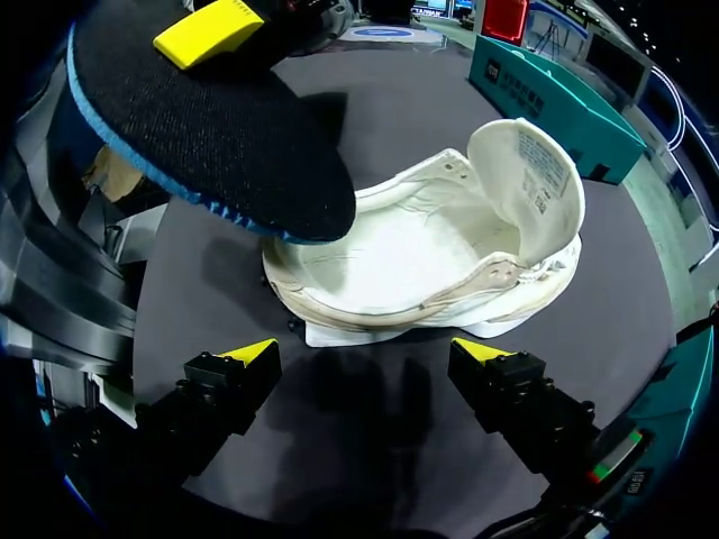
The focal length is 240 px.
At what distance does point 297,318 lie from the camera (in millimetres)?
200

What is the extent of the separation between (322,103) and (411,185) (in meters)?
0.340

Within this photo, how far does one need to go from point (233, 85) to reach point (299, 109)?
0.040 metres

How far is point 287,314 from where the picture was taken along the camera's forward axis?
204 mm

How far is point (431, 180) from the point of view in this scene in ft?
0.477

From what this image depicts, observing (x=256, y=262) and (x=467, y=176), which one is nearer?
(x=467, y=176)

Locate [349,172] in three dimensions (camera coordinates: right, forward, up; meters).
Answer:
(-0.018, 0.280, 0.105)

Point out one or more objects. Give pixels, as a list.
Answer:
- shoe [449,271]

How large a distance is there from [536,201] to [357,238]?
11.5cm

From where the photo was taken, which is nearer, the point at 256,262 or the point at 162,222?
the point at 256,262

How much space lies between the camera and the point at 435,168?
0.136 metres

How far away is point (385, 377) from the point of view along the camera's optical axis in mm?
178

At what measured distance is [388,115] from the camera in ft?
1.123

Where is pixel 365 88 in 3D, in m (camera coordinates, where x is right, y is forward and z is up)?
(0.003, 0.398, 0.347)

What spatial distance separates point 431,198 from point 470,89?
478 mm

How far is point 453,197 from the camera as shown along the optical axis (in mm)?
161

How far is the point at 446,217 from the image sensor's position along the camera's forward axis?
181 millimetres

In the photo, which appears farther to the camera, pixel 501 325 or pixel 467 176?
pixel 501 325
